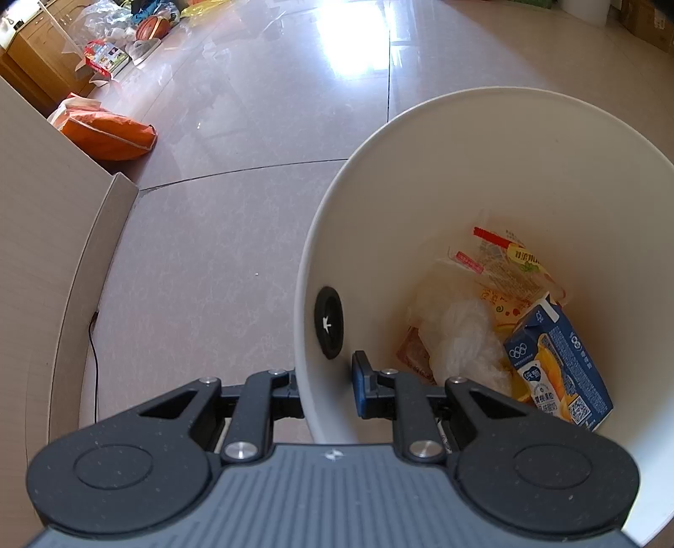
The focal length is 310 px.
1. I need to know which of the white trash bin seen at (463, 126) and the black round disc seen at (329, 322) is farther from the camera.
Comparing how far the white trash bin seen at (463, 126) and the black round disc seen at (329, 322) are from the camera, the farther is the white trash bin.
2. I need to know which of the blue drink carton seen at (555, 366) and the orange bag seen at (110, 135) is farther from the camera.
Comparing how far the blue drink carton seen at (555, 366) and the orange bag seen at (110, 135) are from the camera, the farther is the orange bag.
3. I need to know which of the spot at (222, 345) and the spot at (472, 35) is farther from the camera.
Comparing how far the spot at (222, 345) and the spot at (472, 35) are from the camera, the farther is the spot at (472, 35).
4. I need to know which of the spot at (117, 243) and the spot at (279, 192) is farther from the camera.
Comparing how far the spot at (117, 243) and the spot at (279, 192) are from the camera, the farther is the spot at (117, 243).
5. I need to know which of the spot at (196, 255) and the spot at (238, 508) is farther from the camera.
Comparing how far the spot at (196, 255) and the spot at (238, 508) are from the camera, the farther is the spot at (196, 255).
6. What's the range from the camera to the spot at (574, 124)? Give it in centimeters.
In this image, the depth of the spot at (574, 124) is roughly 12.6 centimetres.
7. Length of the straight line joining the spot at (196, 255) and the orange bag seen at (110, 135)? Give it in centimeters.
Straight-line distance, the spot at (196, 255) to the orange bag seen at (110, 135): 42.4 centimetres.
